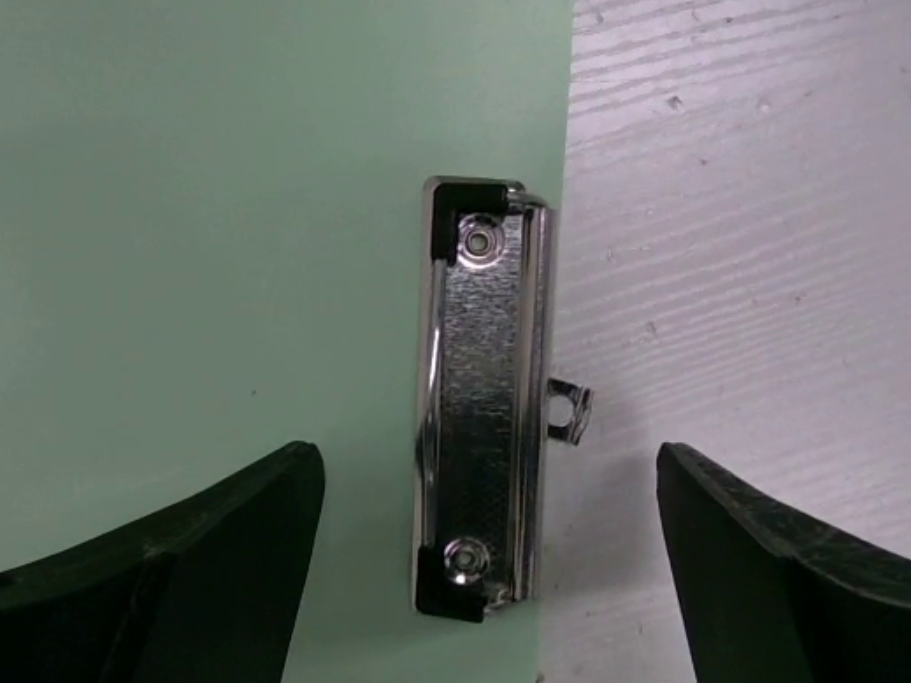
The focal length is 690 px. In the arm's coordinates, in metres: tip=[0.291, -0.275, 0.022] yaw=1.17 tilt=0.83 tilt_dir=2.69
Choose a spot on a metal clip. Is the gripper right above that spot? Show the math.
Metal clip: pixel (487, 390)
Spot straight below the gripper: (486, 452)
Offset right in the picture ~ 0.000 m
Offset up in the picture ~ 0.014 m
Picture right, in the arm's axes = (cos(yaw), sin(yaw)) = (cos(1.17), sin(1.17)) = (0.390, 0.921)
Picture up, in the arm's axes = (-sin(yaw), cos(yaw)) = (-0.921, 0.390)
Move = offset right * picture right + offset up * picture up = 0.000 * (0.390, 0.921) + 0.014 * (-0.921, 0.390) = (-0.013, 0.005) m
New position = tip + move = (0.291, -0.275) + (-0.013, 0.005) = (0.278, -0.270) m
Length of the move = sqrt((-0.013)**2 + 0.005**2) = 0.014 m
Lined up (within 0.02 m)? 0.014 < 0.02, so yes
